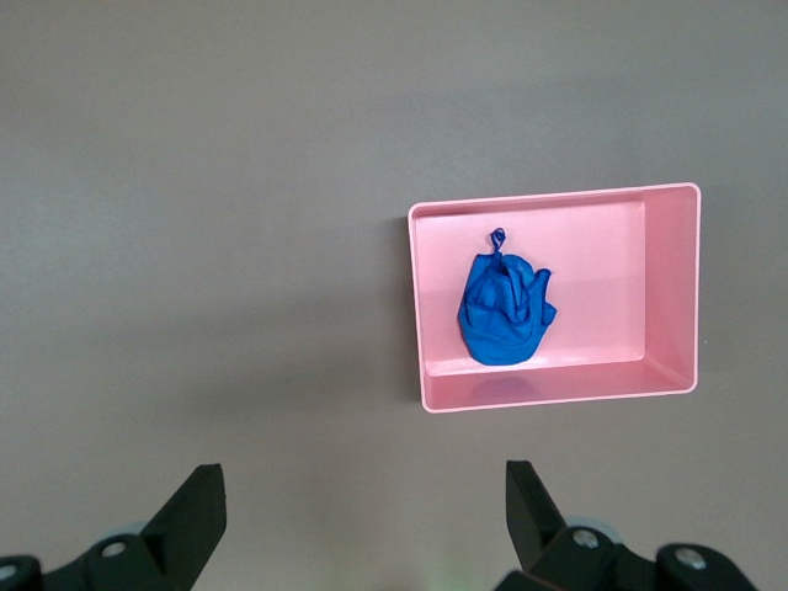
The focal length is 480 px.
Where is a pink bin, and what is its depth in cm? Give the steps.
Pixel: (619, 249)
Edges: (415, 309), (697, 287)
Apparent span = √((697 - 415)² + (309 - 287)²) = 283 px
Real span ≈ 33.3 cm
Depth = focal length · real span / apparent span = 480 · 33.3 / 283 = 56.5 cm
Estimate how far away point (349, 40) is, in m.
0.58
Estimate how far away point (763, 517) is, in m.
0.68
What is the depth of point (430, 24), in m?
0.57
